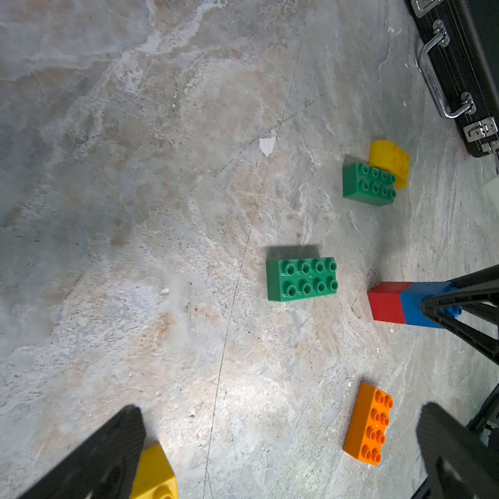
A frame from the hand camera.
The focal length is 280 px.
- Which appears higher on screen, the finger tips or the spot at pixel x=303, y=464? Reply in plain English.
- In the camera image, the finger tips appear higher than the spot at pixel x=303, y=464.
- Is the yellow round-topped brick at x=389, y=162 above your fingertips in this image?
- Yes.
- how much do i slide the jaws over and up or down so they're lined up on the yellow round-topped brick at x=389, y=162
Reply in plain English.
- It needs 125 millimeters to the right and 31 millimeters up.
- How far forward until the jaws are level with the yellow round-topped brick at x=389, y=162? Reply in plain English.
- The yellow round-topped brick at x=389, y=162: 270 millimeters.
